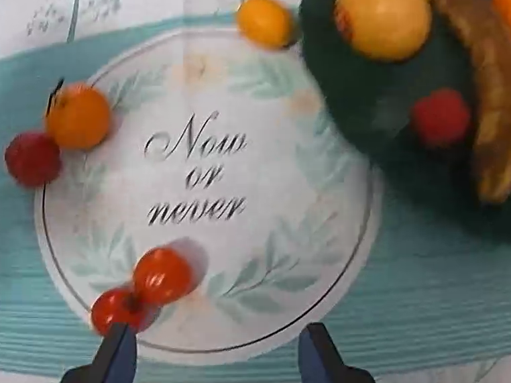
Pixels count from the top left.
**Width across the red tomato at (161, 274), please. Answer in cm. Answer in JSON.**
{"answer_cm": 3.0}

